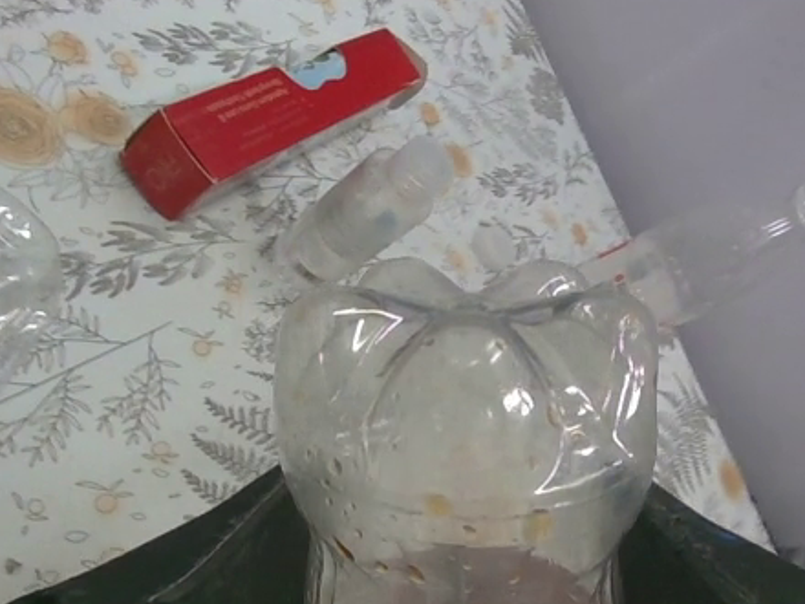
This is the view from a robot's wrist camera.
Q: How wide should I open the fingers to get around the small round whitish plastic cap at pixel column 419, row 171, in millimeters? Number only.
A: 30
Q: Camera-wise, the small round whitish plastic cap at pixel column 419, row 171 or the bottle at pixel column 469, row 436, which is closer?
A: bottle
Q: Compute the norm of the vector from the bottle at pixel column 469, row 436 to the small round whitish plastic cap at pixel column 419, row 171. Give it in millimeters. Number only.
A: 248
